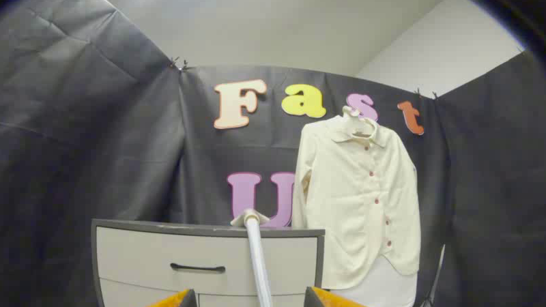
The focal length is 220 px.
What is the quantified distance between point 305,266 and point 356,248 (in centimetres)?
21.4

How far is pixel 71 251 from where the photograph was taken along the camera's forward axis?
1.200 feet

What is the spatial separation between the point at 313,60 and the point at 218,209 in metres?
2.42

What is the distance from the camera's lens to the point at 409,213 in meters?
0.61

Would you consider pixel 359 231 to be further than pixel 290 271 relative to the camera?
Yes

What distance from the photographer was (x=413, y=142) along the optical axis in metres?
1.18

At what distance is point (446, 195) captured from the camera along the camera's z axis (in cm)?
99.6

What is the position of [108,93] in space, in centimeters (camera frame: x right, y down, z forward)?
(-53.7, -27.3, 58.7)

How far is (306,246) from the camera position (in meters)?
0.41

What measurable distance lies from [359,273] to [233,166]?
0.70 m

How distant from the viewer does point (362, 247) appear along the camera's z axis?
1.756 feet

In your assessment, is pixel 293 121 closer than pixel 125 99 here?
No

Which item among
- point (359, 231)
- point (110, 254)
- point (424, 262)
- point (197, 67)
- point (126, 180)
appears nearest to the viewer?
point (110, 254)

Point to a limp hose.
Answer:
(266, 303)

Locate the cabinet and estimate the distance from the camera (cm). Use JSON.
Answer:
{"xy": [209, 269], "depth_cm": 36.3}

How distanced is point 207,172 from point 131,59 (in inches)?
26.08

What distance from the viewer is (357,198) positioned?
612 mm

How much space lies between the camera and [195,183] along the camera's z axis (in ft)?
2.94

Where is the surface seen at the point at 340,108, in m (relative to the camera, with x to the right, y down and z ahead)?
(0.374, -0.296, 1.188)
